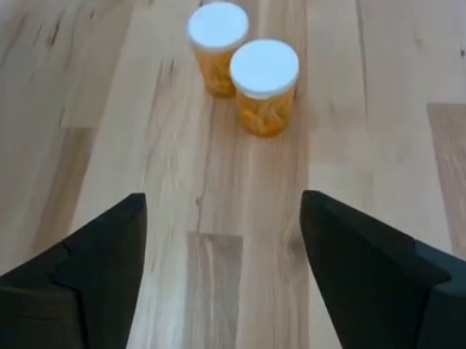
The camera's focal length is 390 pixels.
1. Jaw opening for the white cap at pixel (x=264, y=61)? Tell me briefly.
The white cap at pixel (x=264, y=61) measures 44 mm across.
